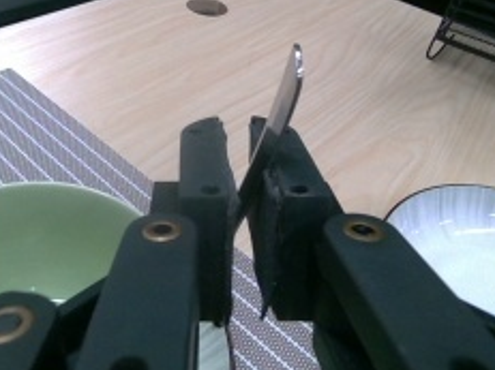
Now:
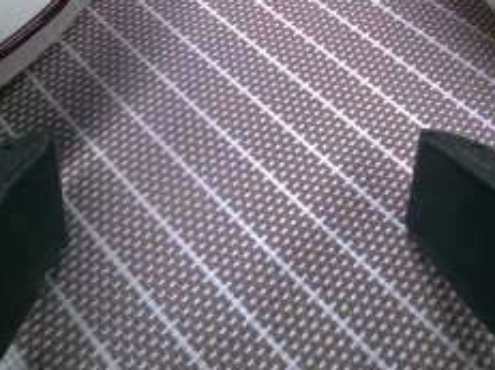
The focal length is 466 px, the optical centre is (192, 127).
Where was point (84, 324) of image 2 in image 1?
out of view
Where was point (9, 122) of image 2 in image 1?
out of view
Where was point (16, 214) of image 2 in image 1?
on the gripper
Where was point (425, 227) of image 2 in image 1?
on the gripper
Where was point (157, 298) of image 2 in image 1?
out of view
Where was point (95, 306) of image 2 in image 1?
out of view
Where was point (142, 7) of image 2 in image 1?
out of view
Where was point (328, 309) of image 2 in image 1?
out of view
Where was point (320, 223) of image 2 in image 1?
out of view
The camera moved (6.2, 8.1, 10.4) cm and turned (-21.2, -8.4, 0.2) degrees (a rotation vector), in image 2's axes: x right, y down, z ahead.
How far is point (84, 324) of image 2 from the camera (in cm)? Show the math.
In image 1: out of view, so can't triangulate
Depth by eye ≈ 9.3 cm
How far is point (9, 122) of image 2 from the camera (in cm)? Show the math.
In image 1: out of view, so can't triangulate
Depth by eye ≈ 11.6 cm
